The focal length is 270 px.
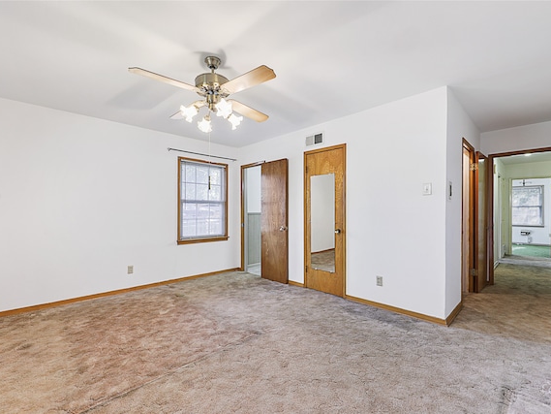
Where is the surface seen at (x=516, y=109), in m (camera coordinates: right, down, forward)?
(3.01, -1.22, 3.53)

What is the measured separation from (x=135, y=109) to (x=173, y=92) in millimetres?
829

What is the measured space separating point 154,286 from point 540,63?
5.21m

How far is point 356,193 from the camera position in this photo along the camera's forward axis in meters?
3.63

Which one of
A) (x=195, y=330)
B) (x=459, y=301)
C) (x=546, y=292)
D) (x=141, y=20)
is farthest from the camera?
(x=546, y=292)

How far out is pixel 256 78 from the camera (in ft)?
6.48

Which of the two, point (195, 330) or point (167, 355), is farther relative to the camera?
point (195, 330)

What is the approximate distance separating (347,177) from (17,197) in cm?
407

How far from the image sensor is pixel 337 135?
385 cm

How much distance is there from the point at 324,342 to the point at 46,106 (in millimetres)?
4153

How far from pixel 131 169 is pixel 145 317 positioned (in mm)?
2219

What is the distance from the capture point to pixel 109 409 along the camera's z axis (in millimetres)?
1601

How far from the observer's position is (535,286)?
14.4 feet

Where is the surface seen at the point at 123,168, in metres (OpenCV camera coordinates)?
(-2.28, -0.58, 3.98)

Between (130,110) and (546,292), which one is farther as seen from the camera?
(546,292)

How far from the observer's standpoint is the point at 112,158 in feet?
12.7

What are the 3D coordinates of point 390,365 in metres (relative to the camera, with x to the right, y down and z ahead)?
(0.88, 1.22, 2.13)

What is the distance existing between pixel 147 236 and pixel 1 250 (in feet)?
5.43

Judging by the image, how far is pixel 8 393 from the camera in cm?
173

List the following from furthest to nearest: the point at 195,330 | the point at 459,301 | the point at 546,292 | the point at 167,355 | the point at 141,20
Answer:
the point at 546,292 > the point at 459,301 > the point at 195,330 > the point at 167,355 > the point at 141,20

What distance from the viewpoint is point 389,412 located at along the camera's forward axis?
1638 mm

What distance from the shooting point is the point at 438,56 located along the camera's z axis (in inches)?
91.4

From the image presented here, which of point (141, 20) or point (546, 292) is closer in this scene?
point (141, 20)
